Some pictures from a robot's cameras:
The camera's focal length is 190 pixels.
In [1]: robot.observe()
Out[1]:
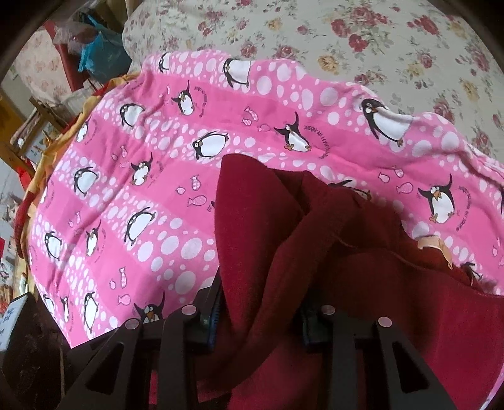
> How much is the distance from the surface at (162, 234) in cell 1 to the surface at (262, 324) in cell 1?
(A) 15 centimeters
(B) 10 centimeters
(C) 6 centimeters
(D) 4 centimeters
(A) 15 centimeters
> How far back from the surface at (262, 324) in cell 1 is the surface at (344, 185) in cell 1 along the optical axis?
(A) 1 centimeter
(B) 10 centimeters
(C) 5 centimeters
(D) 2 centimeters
(B) 10 centimeters
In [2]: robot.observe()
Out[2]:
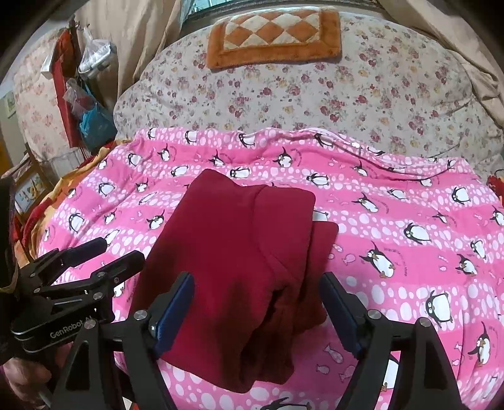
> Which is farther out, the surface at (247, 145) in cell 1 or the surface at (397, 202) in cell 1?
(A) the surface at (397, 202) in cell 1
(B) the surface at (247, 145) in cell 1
(B) the surface at (247, 145) in cell 1
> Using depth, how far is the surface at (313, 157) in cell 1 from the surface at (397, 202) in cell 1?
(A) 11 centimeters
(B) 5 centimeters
(A) 11 centimeters
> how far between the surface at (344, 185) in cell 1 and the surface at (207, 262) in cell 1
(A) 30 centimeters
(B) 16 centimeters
(B) 16 centimeters
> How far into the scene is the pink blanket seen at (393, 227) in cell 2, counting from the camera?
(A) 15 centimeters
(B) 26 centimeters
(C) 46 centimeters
(B) 26 centimeters
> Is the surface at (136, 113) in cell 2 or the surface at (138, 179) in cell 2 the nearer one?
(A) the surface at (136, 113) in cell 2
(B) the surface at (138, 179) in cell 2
(B) the surface at (138, 179) in cell 2
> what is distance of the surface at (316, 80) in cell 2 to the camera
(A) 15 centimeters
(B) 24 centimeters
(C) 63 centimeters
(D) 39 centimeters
(D) 39 centimeters
